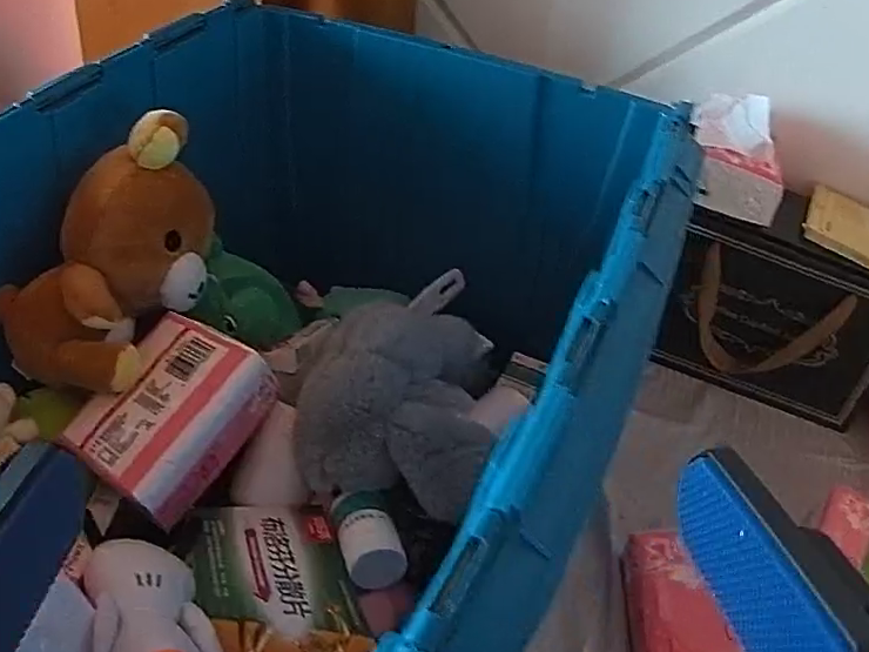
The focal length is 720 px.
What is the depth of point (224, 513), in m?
0.404
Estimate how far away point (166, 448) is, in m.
0.385
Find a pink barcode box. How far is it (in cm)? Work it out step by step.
Location: (173, 409)
Opposite edges: (137, 382), (230, 461)
Apparent span = sqrt((230 - 137)^2 + (461 - 382)^2) = 122 px
Real span ≈ 7.4 cm
Distance from the camera = focal length * real span / apparent span = 720 * 7.4 / 122 = 43.7 cm
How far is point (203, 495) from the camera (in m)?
0.423
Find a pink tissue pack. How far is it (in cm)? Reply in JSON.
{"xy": [675, 609], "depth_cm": 42.7}
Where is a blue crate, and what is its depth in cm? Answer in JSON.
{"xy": [411, 176], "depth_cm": 62.1}
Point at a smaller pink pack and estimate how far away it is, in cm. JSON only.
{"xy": [854, 523], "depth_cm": 43.0}
